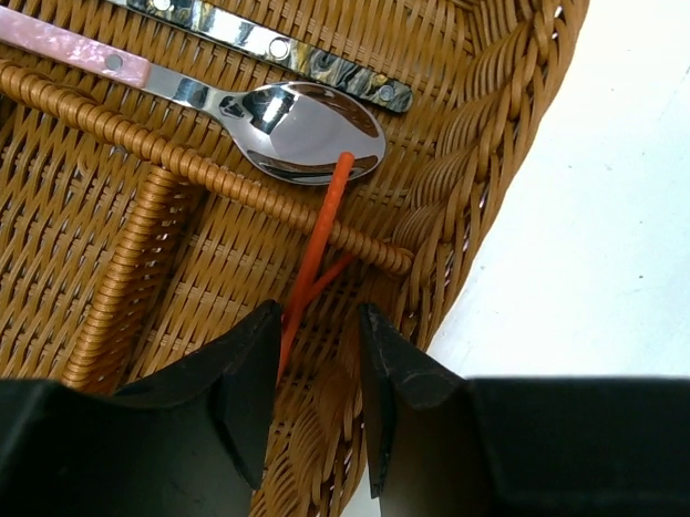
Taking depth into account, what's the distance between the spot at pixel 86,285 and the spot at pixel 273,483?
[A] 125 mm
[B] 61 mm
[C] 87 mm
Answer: [A]
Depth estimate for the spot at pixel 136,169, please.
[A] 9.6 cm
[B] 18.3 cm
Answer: [B]
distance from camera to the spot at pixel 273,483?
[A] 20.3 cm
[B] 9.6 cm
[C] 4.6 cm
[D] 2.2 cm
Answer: [A]
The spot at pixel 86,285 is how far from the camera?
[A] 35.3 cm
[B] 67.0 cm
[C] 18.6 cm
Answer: [C]
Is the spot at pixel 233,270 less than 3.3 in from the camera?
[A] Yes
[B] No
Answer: [B]
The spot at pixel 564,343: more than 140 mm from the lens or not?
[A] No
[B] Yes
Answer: [B]
